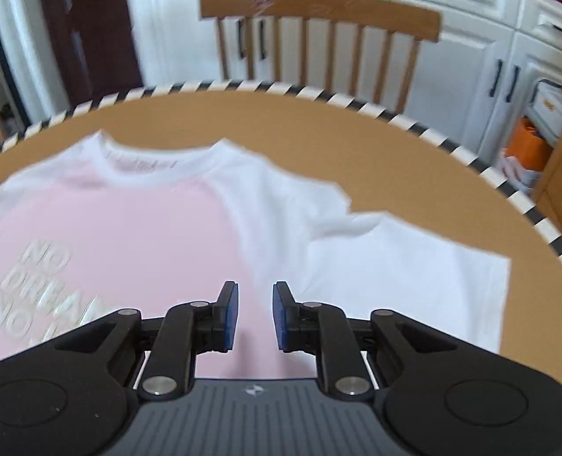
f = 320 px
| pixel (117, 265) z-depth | 22.4 centimeters. |
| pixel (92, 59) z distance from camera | 150.8 centimeters. |
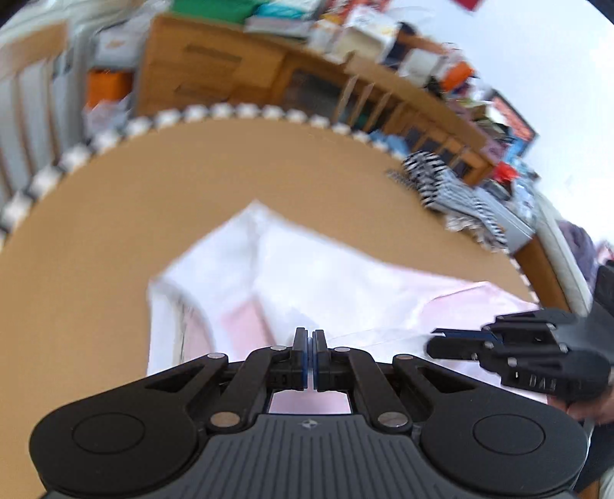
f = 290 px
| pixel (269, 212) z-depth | 28.2 centimeters. |
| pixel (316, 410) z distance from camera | 17.8 centimeters. |
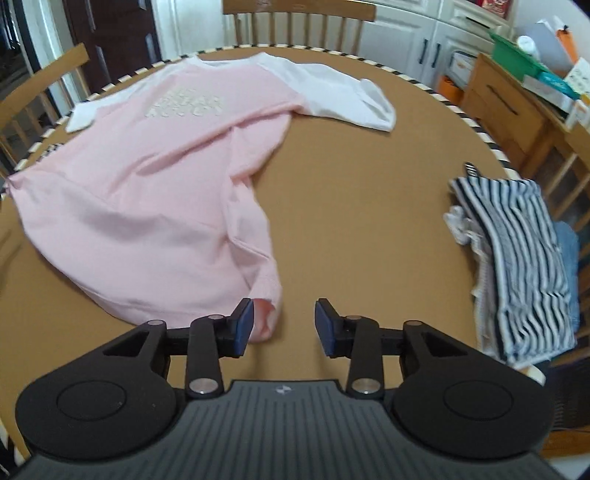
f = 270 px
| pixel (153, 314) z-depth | 19.2 centimeters. |
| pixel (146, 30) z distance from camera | 123.2 centimeters. |
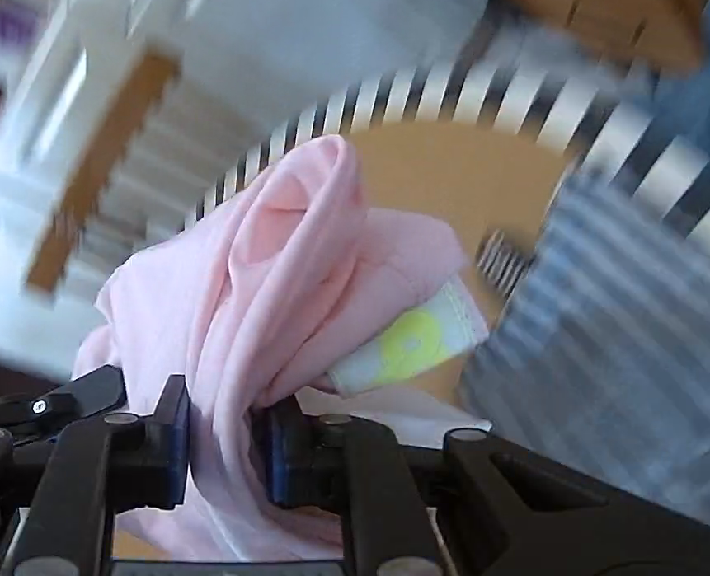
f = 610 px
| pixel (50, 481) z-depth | 6.9 centimeters. |
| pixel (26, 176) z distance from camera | 118.6 centimeters. |
